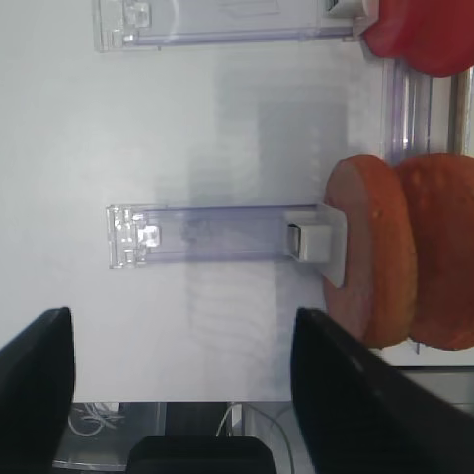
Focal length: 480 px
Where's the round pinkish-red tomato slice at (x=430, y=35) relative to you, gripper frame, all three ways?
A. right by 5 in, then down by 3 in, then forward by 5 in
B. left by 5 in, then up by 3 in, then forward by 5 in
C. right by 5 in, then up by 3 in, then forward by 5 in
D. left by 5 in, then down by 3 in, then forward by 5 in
C
